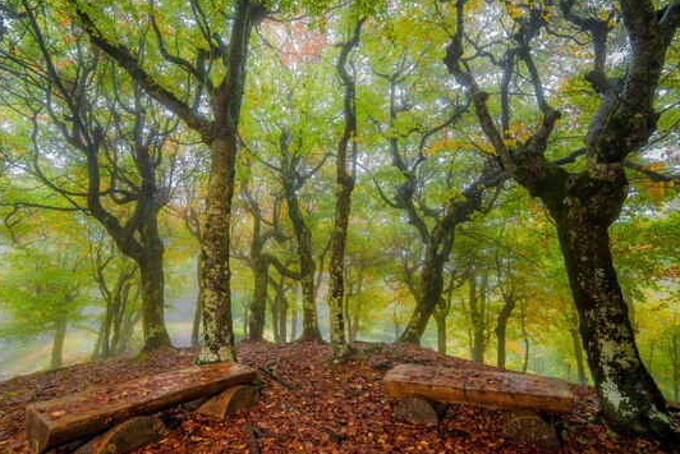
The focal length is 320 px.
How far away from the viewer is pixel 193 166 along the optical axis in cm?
1516

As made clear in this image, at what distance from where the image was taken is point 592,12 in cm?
750

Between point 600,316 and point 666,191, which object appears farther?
point 666,191

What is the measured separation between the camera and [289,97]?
12015 mm

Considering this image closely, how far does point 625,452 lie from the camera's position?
12.9ft

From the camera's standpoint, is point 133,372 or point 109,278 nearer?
point 133,372

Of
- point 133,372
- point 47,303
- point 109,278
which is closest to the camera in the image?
point 133,372

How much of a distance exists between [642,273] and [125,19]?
18571 millimetres

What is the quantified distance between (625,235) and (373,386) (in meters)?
10.5

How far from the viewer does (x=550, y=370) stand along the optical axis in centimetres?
3448

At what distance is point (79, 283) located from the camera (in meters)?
19.0

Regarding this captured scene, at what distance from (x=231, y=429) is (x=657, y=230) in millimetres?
12918

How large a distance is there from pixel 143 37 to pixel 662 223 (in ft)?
54.2

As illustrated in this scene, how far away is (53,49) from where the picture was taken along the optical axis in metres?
8.37

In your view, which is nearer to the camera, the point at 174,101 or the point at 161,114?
the point at 174,101

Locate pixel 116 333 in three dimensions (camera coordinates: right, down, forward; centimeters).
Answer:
(-1090, 515, 1595)

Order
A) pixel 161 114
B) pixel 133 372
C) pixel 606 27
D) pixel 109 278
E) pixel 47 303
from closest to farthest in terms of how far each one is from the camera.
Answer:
pixel 606 27 < pixel 133 372 < pixel 161 114 < pixel 47 303 < pixel 109 278

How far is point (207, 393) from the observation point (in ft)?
15.4

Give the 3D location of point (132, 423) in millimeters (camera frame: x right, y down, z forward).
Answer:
(-2493, 2355, 3948)

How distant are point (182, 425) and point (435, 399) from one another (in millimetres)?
3603

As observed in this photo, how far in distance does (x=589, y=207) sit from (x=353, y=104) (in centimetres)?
570

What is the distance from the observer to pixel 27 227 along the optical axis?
45.2ft

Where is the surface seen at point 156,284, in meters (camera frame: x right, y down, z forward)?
(-6.10, 1.89, 10.80)
